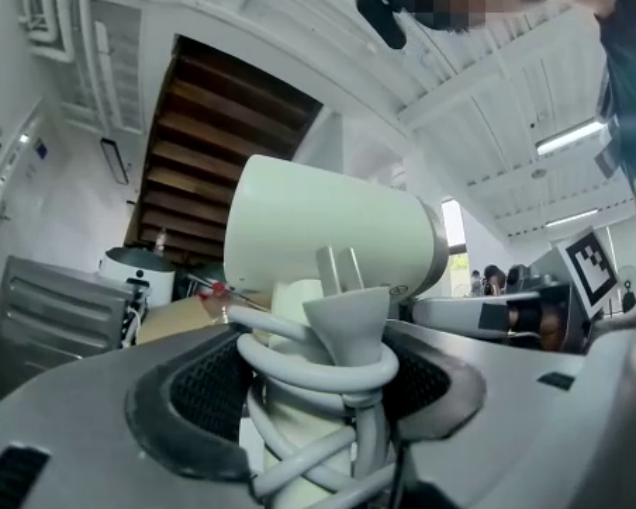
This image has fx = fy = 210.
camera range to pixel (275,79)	138 centimeters
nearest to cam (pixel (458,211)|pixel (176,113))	pixel (176,113)
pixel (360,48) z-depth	110 centimeters
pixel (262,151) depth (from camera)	179 centimeters
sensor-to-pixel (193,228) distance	216 centimeters
